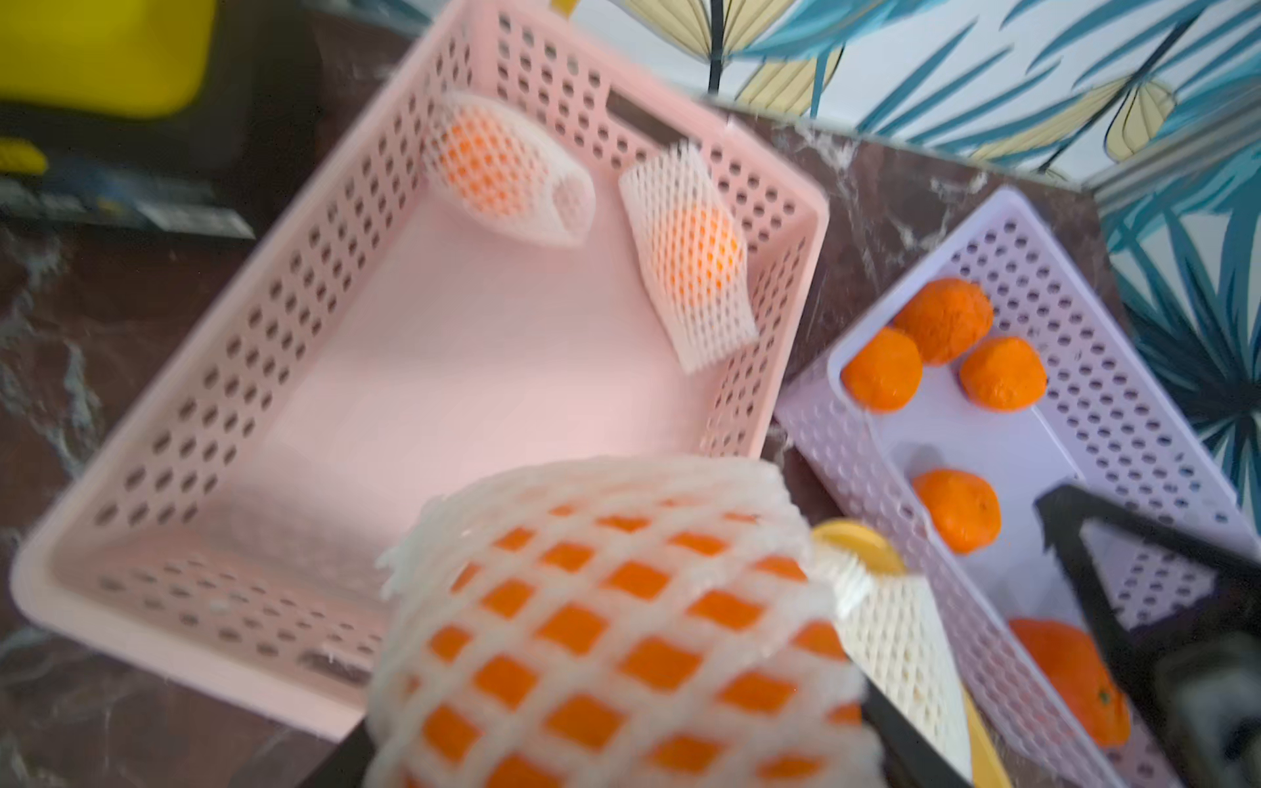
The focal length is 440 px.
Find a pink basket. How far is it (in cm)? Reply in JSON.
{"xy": [409, 354], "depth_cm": 27.6}
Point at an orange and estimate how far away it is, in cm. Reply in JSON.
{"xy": [961, 502], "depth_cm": 31.9}
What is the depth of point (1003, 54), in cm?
39.4
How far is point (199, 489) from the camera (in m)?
0.213
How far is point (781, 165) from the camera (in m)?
0.289
